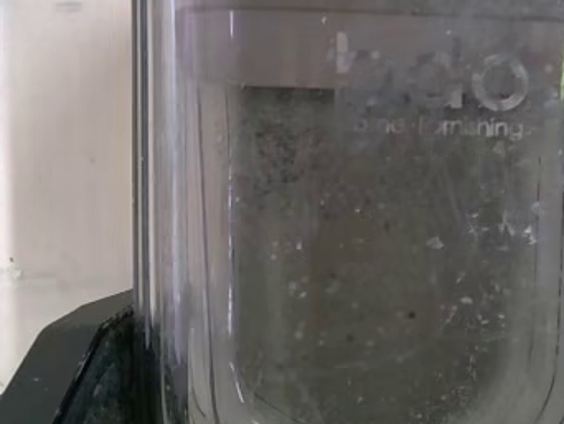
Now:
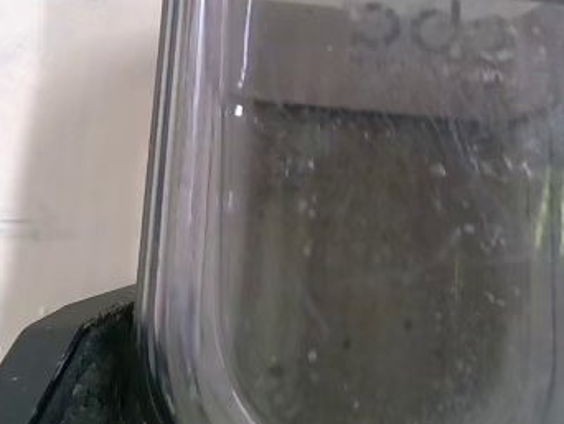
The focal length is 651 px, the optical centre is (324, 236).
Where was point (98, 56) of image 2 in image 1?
[91, 80]
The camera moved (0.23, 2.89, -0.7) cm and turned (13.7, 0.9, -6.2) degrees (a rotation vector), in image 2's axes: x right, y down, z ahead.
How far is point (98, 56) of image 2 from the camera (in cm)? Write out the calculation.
In image 1: (91, 80)
Lens distortion: small
Without the rotation = (91, 80) rotated by (-13.7, -0.9, 6.2) degrees = (97, 214)
Disparity in y = 214 - 56 = 158 px
Pixels from centre = 214 - 236 = -22 px
Depth = (focal length · move down - pixels from centre · move ahead) / disparity = (651 · 2.89 - (-22) · (-0.7)) / 158 = (1881.39 - 15.4) / 158 = 1865.99 / 158 = 11.8 cm
